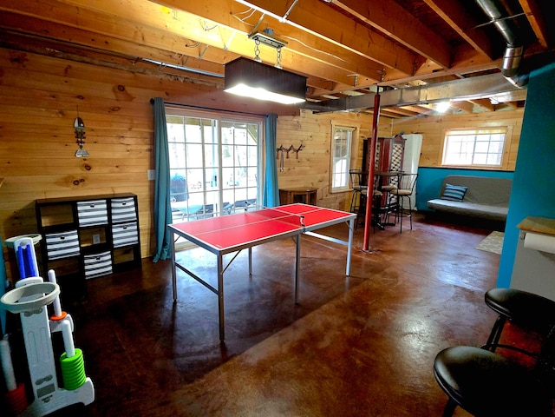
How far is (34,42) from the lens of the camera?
2.82 m

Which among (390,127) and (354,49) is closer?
(354,49)

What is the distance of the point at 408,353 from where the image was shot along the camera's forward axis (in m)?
2.11

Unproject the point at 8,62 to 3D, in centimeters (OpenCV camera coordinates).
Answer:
(-260, -141, 271)

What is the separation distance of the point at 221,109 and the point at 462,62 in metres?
3.07

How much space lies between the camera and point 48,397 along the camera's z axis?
1522 millimetres

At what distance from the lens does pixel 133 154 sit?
3.61 metres

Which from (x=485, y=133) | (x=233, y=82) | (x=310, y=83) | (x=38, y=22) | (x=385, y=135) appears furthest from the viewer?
(x=385, y=135)

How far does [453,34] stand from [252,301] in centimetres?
328

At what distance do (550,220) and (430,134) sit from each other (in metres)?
5.30

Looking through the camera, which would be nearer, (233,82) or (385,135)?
(233,82)

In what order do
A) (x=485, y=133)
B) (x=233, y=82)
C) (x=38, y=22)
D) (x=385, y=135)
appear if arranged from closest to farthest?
1. (x=233, y=82)
2. (x=38, y=22)
3. (x=485, y=133)
4. (x=385, y=135)

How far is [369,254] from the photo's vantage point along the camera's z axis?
4.21 metres

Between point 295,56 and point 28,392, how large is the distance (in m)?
3.67

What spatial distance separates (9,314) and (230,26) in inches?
108

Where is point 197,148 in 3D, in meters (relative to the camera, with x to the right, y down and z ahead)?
(-1.21, -0.91, 4.22)

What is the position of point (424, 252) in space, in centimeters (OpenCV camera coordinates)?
(226, 67, 431)

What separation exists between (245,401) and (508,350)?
6.60 ft

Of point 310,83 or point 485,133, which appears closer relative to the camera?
point 310,83

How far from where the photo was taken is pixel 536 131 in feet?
8.50

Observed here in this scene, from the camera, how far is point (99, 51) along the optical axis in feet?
10.2

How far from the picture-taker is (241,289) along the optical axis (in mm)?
3053

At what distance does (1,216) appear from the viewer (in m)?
2.86
